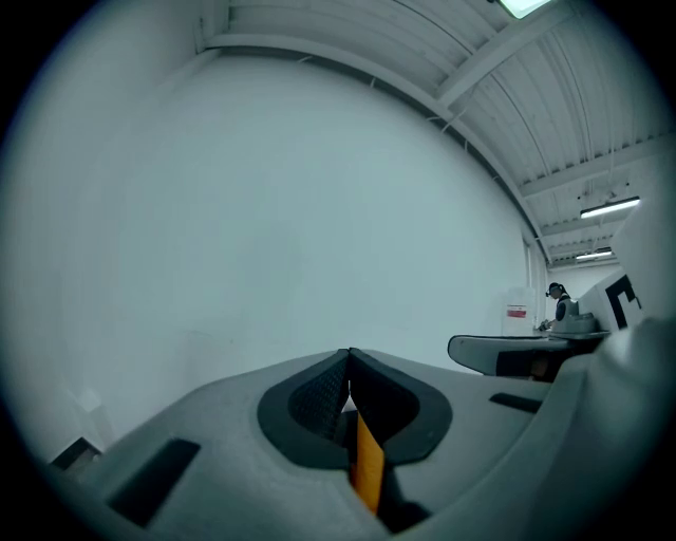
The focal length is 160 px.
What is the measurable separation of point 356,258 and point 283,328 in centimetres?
36.0

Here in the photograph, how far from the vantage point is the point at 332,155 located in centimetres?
59.7

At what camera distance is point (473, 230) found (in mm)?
933

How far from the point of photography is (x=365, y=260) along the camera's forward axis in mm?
616

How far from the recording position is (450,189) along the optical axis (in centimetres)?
87.9

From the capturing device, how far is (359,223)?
2.027ft

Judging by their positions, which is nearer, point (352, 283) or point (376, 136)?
point (352, 283)

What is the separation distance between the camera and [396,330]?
644 millimetres

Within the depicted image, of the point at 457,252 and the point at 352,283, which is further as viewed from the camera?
the point at 457,252

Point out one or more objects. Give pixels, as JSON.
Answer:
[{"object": "garment", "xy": [368, 465]}]

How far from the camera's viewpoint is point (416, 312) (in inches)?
27.09

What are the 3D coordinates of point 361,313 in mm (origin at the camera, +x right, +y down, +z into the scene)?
(79, 164, 595)

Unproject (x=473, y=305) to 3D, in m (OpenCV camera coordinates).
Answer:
(0.870, 0.233, 0.859)

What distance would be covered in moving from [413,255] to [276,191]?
2.082ft

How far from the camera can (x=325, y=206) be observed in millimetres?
572

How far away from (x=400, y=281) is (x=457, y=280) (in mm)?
449

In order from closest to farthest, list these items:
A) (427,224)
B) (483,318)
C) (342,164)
(342,164) → (427,224) → (483,318)

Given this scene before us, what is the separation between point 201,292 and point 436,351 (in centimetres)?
105.8
